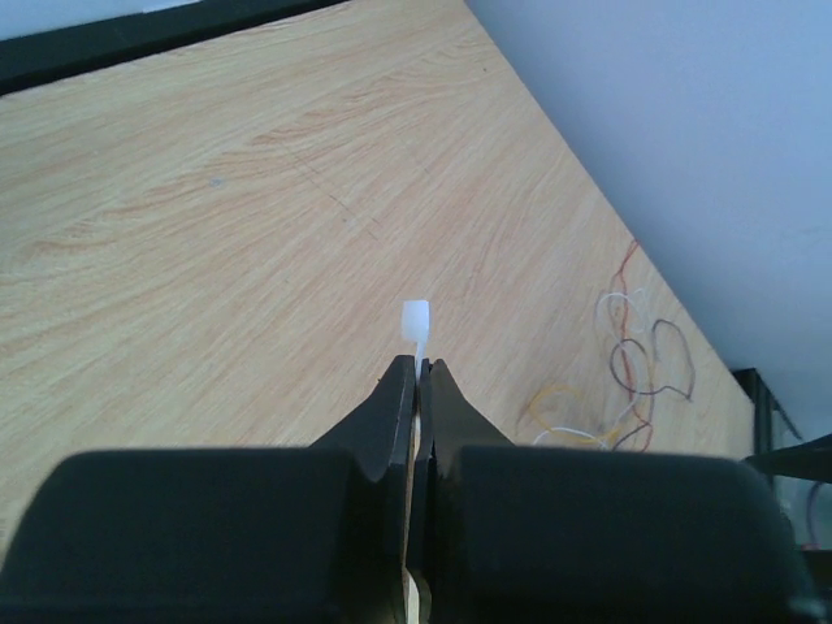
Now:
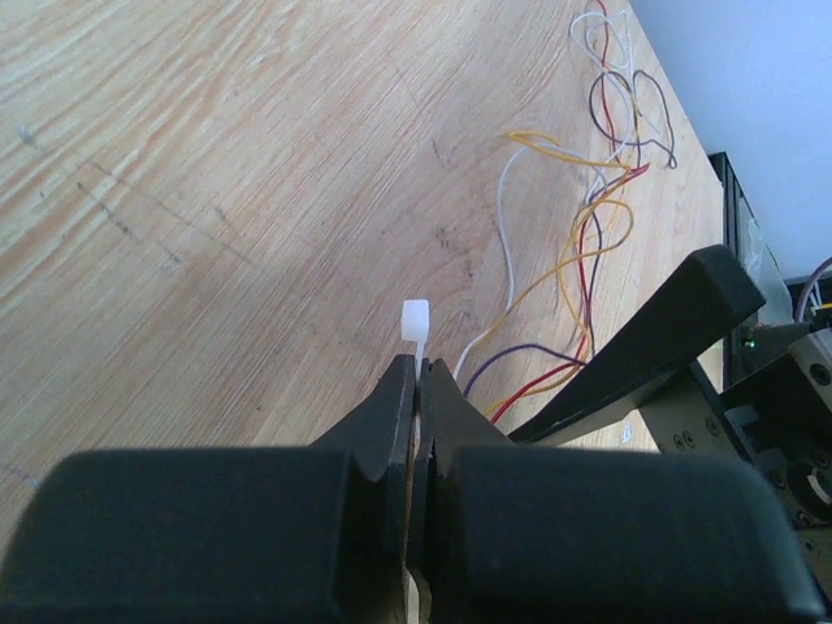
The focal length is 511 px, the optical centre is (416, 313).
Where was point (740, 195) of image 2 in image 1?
[774, 407]
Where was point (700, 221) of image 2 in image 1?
[723, 442]
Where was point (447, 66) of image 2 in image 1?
[497, 369]
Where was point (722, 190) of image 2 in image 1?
[751, 406]
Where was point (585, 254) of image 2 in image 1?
hidden
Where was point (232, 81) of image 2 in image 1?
hidden
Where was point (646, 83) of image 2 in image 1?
[667, 329]
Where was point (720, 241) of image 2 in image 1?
[748, 457]
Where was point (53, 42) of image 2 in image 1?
[293, 420]
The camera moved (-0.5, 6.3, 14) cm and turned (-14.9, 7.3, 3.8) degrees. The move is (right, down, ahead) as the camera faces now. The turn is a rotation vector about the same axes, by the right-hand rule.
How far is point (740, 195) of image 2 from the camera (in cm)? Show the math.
In image 1: (774, 407)
Lens distortion: small
Corrected for the turn = (774, 407) rotated by (14.9, -7.3, -3.8) degrees = (683, 251)
Disparity in x = 683 - 740 = -57 px
Pixels from centre = 683 - 416 = 267 px
Depth = (focal length · move right - pixels from centre · move ahead) / disparity = (511 · (-0.5) - 267 · 14) / (-57) = (-255.5 - 3738) / (-57) = -3993.5 / (-57) = 70.1 cm
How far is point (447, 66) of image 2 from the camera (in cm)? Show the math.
In image 1: (497, 369)
Lens distortion: small
Corrected for the turn = (497, 369) rotated by (14.9, -7.3, -3.8) degrees = (430, 232)
Disparity in y = 232 - 66 = 166 px
Pixels from centre = 232 - 313 = -81 px
Depth = (focal length · move down - pixels from centre · move ahead) / disparity = (511 · 6.3 - (-81) · 14) / 166 = (3219.3 - (-1134)) / 166 = 4353.3 / 166 = 26.2 cm
